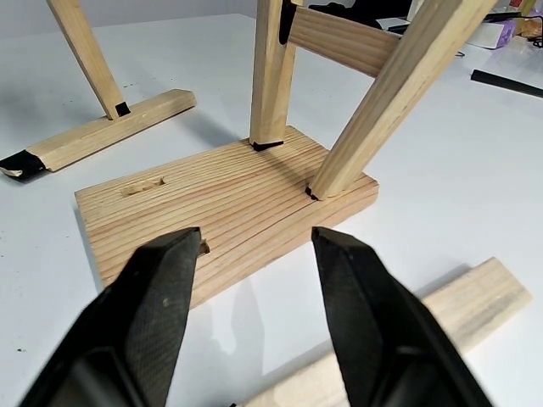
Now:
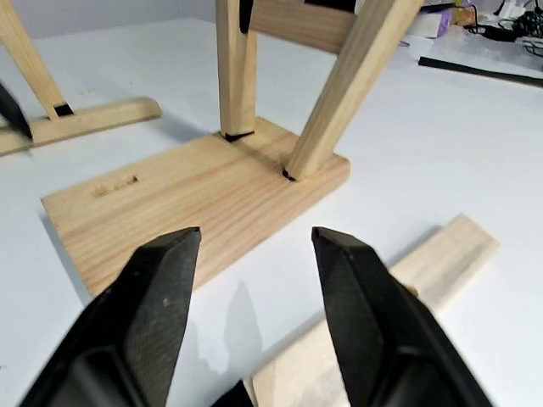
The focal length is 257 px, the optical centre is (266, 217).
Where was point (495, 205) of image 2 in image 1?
[535, 249]
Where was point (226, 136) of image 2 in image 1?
[254, 144]
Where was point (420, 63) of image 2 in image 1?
[473, 77]
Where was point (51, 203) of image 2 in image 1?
[83, 198]
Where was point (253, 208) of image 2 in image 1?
[270, 224]
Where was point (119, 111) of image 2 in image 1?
[157, 110]
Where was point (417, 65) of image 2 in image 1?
[470, 80]
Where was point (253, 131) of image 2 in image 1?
[282, 141]
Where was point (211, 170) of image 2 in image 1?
[235, 180]
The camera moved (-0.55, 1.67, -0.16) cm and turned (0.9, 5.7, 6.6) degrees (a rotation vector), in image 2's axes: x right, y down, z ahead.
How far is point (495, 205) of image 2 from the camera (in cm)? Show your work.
Same point in image 1: (535, 249)
Lens distortion: small
Without the rotation = (535, 249) rotated by (-0.9, -5.7, -6.6) degrees = (488, 223)
Parallax in y = 223 - 205 = 18 px
Pixels from centre = 223 - 217 = 6 px
Depth = (focal length * move down - pixels from centre * move ahead) / parallax = (257 * 1.67 - 6 * (-0.16)) / 18 = (429.19 - (-0.96)) / 18 = 430.15 / 18 = 23.9 cm
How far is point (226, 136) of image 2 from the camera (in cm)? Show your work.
Same point in image 1: (254, 144)
Lens distortion: small
Without the rotation = (254, 144) rotated by (-0.9, -5.7, -6.6) degrees = (220, 151)
Parallax in y = 151 - 136 = 15 px
Pixels from centre = 151 - 217 = -66 px
Depth = (focal length * move down - pixels from centre * move ahead) / parallax = (257 * 1.67 - (-66) * (-0.16)) / 15 = (429.19 - 10.56) / 15 = 418.63 / 15 = 27.9 cm
